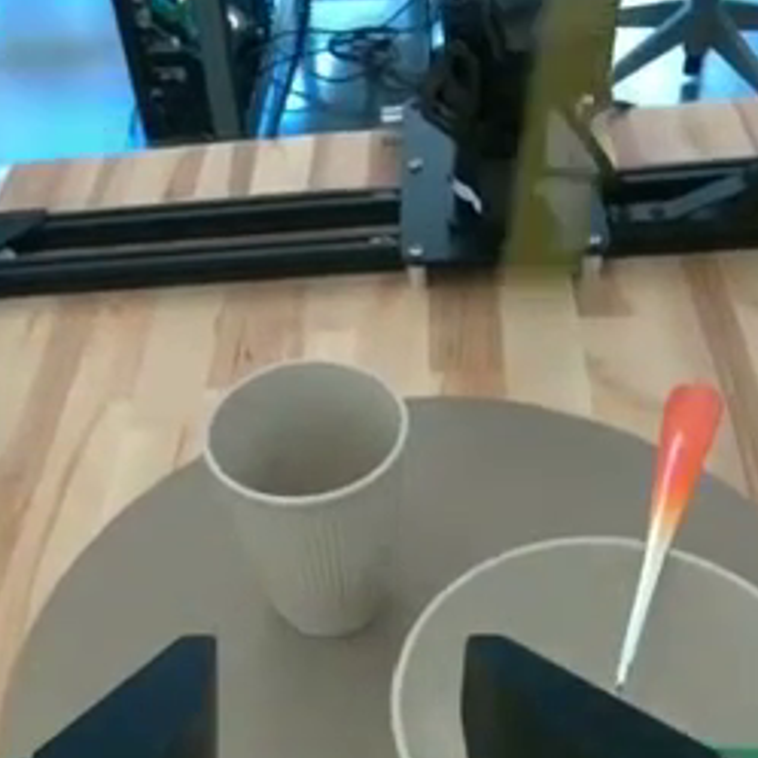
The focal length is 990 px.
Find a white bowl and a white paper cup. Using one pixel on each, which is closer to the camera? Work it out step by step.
White bowl: pixel (732, 677), depth ≈ 36.5 cm
White paper cup: pixel (305, 427), depth ≈ 44.2 cm
Comparison: 36.5 < 44.2
Answer: white bowl
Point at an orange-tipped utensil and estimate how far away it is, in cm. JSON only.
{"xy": [692, 412], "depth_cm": 37.6}
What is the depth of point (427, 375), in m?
0.58
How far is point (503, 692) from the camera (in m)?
0.09
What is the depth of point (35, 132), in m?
2.83
